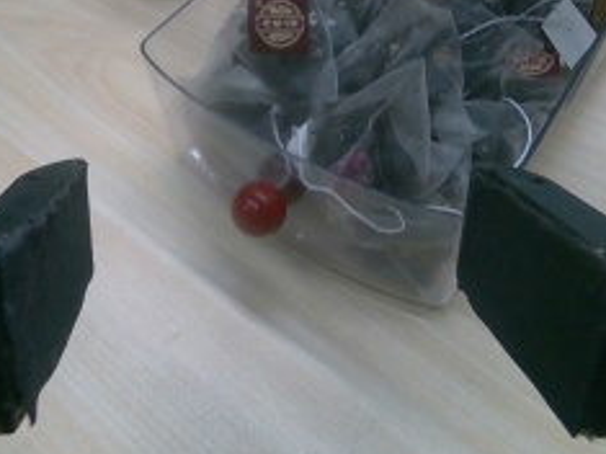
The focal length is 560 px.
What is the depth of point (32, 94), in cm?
26.7
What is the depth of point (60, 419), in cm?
16.3
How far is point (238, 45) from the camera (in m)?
0.198
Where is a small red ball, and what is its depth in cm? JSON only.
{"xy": [259, 205], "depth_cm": 17.1}
